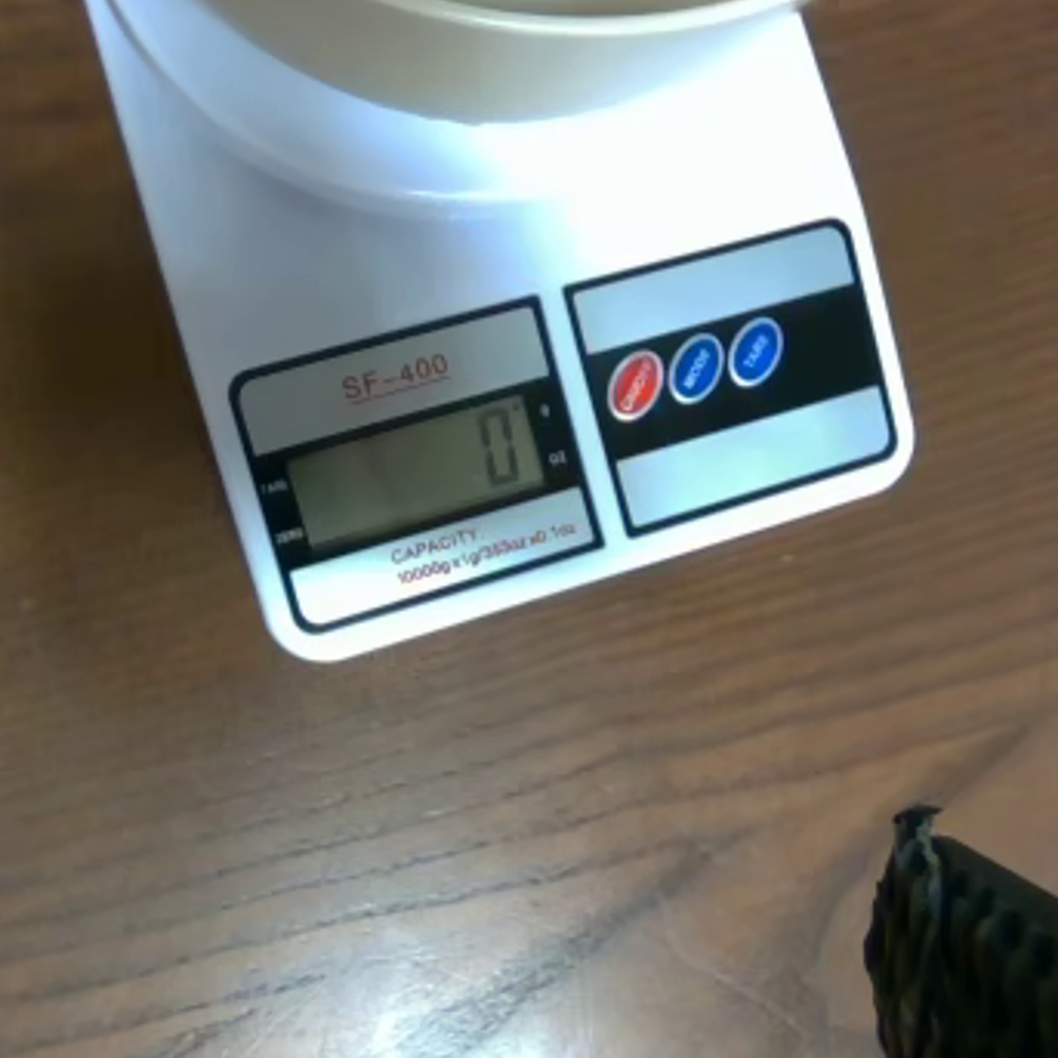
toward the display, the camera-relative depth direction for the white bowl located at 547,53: farther
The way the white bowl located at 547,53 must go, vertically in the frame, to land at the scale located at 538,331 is down.
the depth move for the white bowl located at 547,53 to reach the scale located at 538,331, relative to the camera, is farther
